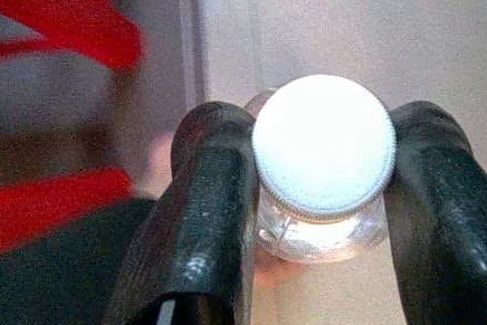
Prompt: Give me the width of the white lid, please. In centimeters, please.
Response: 2.7 centimeters.

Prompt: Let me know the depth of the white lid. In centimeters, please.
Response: 8.6 centimeters.

